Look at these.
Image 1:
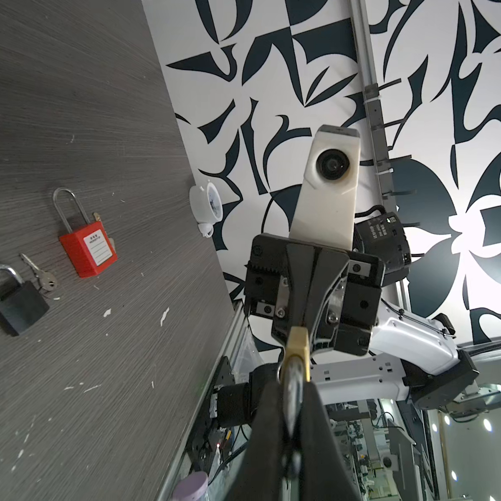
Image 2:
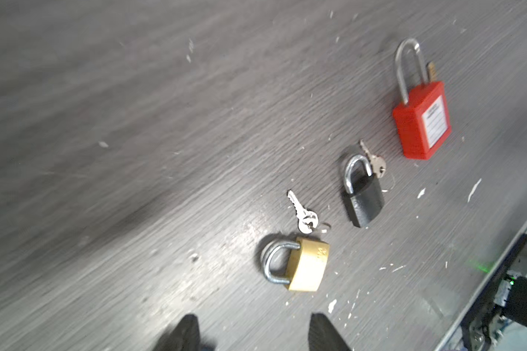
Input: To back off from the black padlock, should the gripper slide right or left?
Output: Left
